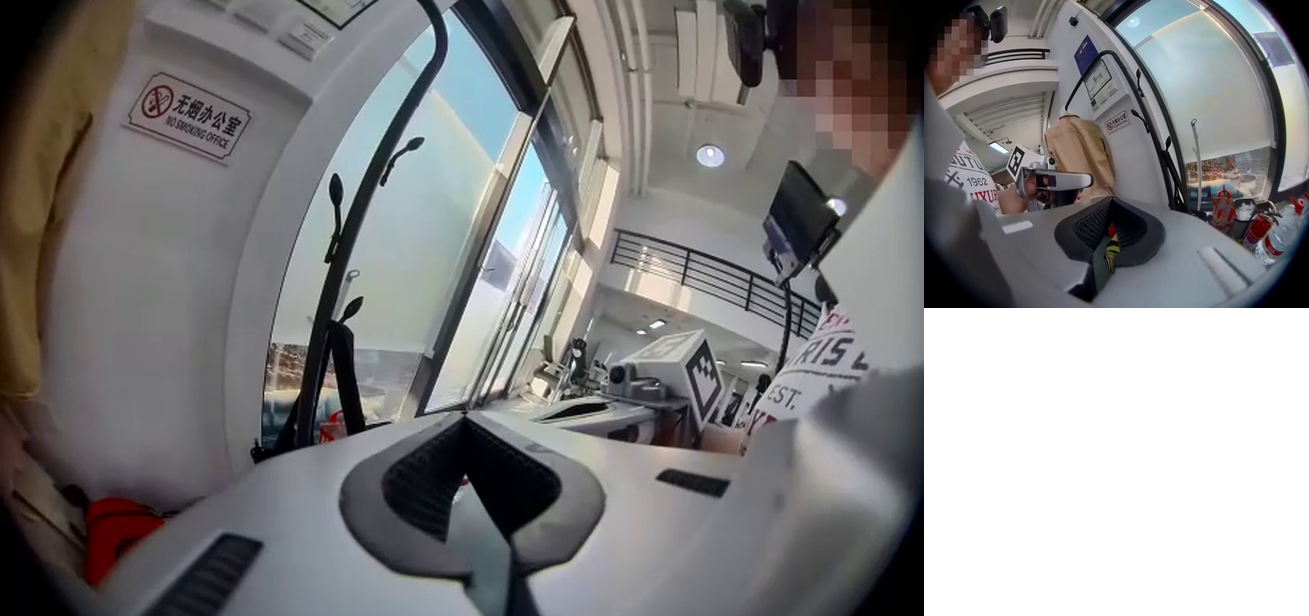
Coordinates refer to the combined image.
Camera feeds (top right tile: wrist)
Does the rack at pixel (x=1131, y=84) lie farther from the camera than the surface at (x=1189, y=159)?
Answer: No.
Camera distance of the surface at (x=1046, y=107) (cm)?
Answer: 171.7
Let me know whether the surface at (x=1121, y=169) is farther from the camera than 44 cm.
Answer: Yes.
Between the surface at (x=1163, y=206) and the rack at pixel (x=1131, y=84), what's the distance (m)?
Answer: 0.865
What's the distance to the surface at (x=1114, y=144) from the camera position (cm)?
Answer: 80.4
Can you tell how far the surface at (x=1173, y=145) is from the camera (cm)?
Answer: 68.3
